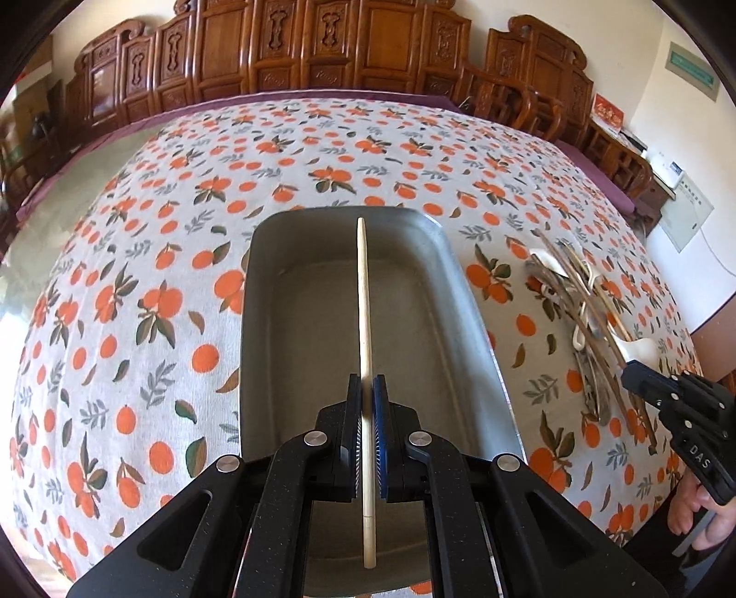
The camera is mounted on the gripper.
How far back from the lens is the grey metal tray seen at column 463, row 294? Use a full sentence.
From the lens, the grey metal tray seen at column 463, row 294 is about 155 mm away.
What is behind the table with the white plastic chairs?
The chairs are brown carved wood, not white plastic
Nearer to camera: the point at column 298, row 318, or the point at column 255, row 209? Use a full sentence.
Comparing how far the point at column 298, row 318 and the point at column 255, row 209 are from the camera, the nearer is the point at column 298, row 318.
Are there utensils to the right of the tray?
Yes, a pile of utensils lies to the right of the tray.
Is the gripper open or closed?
Closed on a pale stick
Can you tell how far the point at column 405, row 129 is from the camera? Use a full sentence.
The point at column 405, row 129 has a depth from the camera of 403 mm.
